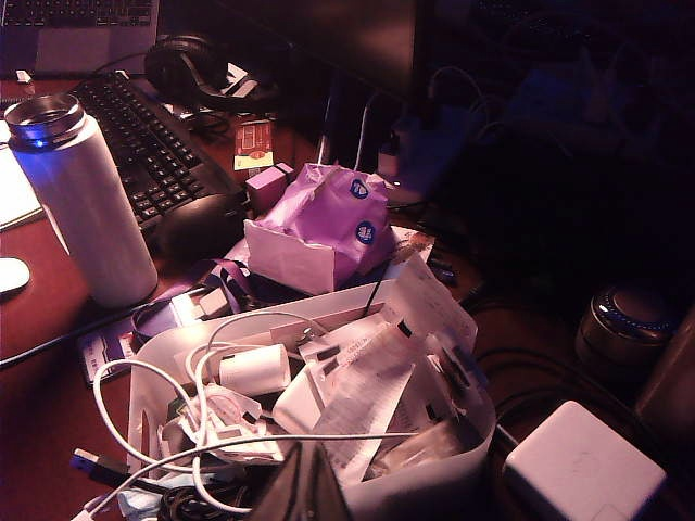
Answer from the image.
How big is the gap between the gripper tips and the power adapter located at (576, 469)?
About 12.1 in.
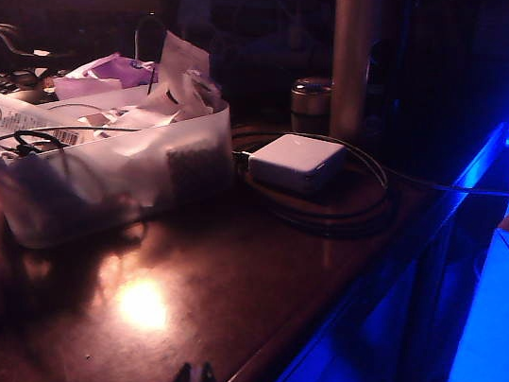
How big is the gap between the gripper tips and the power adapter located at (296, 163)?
About 13.8 in.
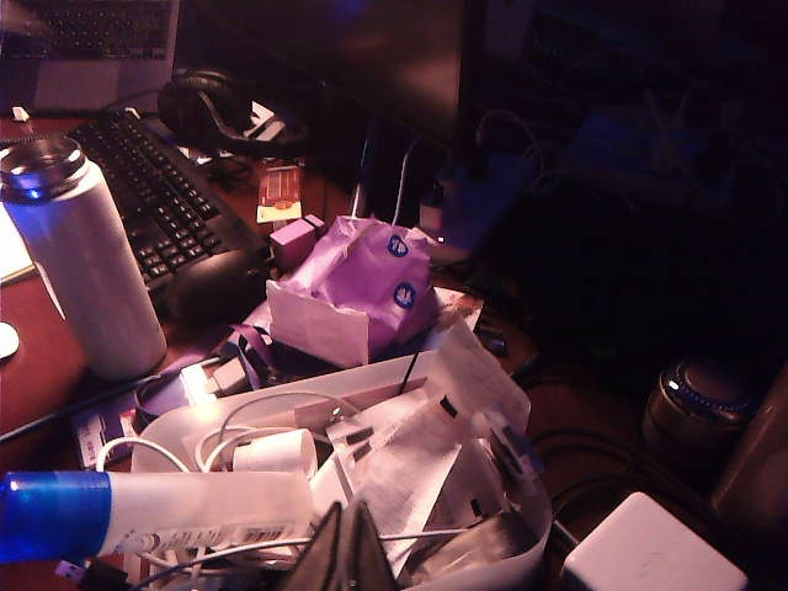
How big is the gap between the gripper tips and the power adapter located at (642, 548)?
About 12.4 in.
